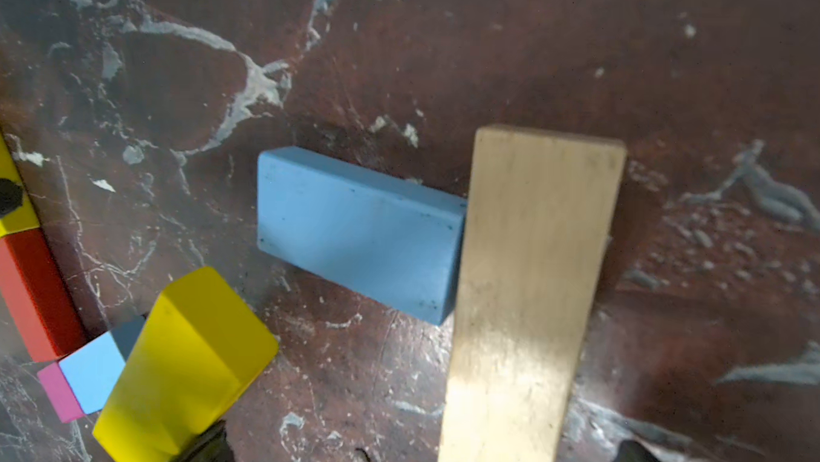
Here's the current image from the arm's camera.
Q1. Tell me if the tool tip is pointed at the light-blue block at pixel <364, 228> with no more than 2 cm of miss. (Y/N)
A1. N

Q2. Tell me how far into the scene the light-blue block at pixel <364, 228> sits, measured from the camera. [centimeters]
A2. approximately 10.4 cm

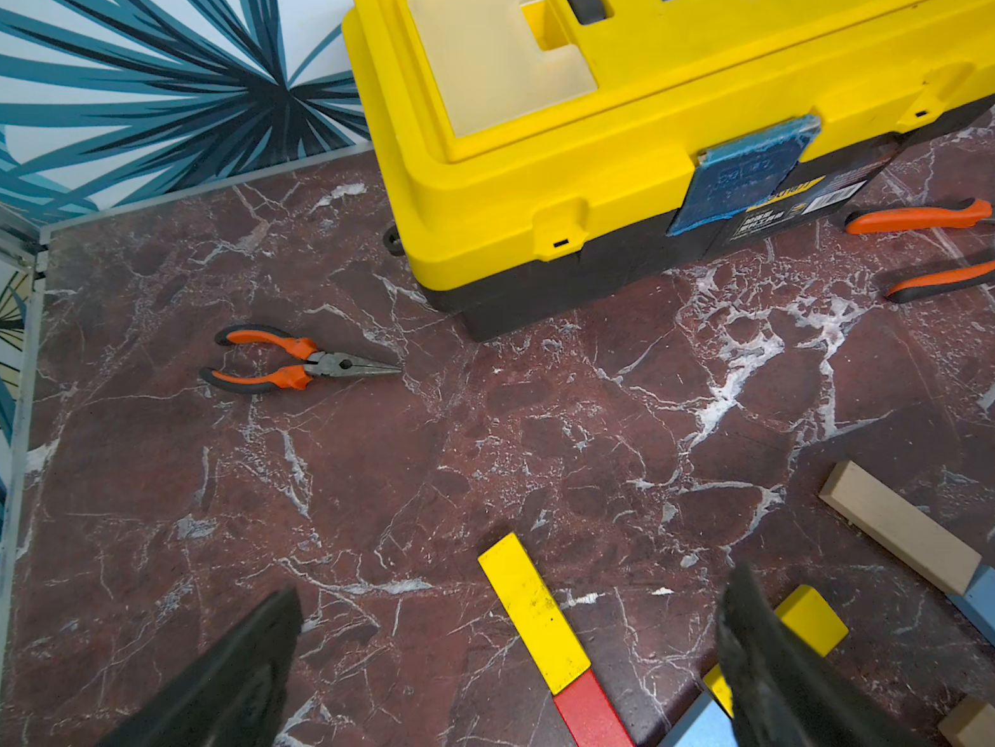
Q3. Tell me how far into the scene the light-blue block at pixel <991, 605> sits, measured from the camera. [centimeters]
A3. approximately 26.7 cm

